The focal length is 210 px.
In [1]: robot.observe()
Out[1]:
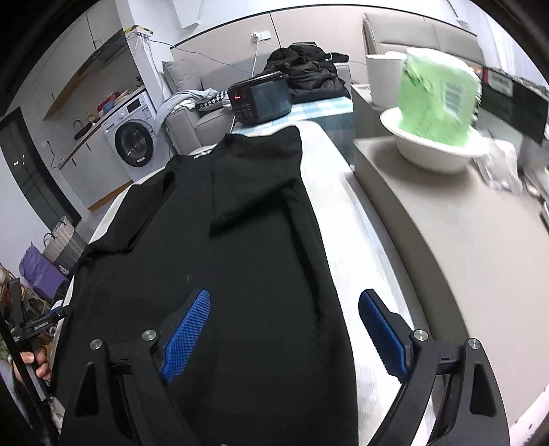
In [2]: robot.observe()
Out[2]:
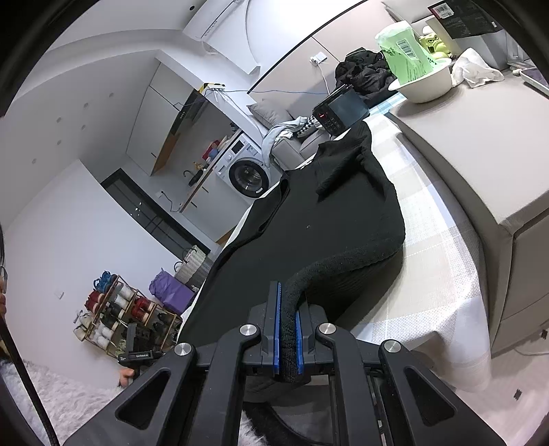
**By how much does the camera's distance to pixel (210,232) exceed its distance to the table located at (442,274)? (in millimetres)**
~3460 mm

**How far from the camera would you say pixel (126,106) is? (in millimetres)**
~1823 mm

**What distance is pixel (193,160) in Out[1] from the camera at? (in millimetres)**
~458 mm

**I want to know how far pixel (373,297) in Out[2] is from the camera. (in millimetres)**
~157 mm

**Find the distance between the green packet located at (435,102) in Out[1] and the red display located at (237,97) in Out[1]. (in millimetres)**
~822 mm

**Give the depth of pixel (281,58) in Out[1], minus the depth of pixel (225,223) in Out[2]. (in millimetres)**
-1881 mm

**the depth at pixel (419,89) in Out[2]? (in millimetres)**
~186 mm

